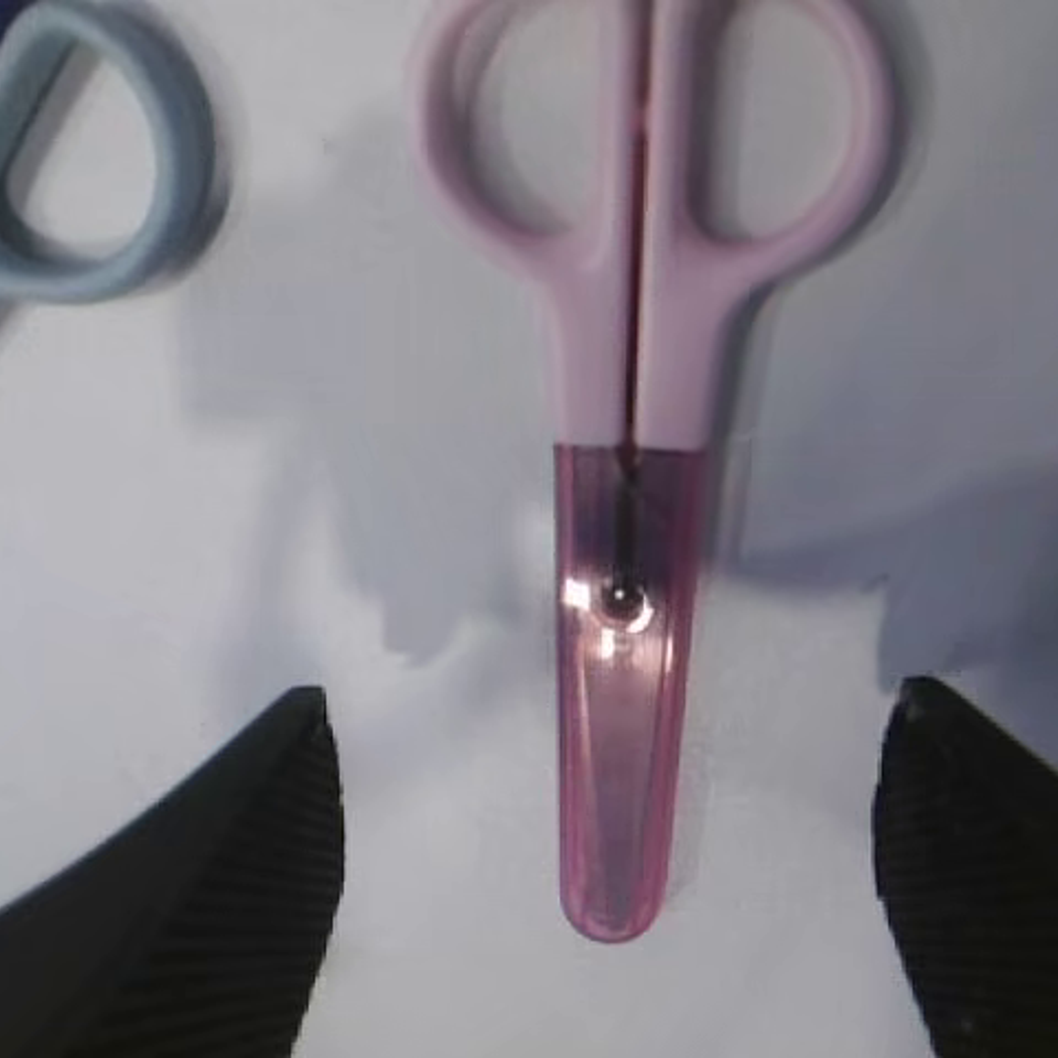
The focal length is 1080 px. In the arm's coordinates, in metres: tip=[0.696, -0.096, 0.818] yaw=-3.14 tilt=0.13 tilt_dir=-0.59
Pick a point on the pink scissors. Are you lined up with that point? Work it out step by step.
Pink scissors: at (631, 474)
Spot straight below the gripper: (612, 642)
Gap right in the image ≈ 0.001 m
Gap up in the image ≈ 0.023 m
Image right, in the arm's axes = (cos(yaw), sin(yaw)) = (cos(-3.14), sin(-3.14)) = (-1.000, -0.002)
Image up, in the arm's axes = (-sin(yaw), cos(yaw)) = (0.002, -1.000)
Move = gap right * image right + gap up * image up = 0.001 * (-1.000, -0.002) + 0.023 * (0.002, -1.000) = (-0.001, -0.023) m
Target = tip + move = (0.696, -0.096) + (-0.001, -0.023) = (0.695, -0.119) m
Length of the move = sqrt((-0.001)^2 + (-0.023)^2) = 0.023 m
Lined up (within 0.02 m)? 0.023 >= 0.02, so no
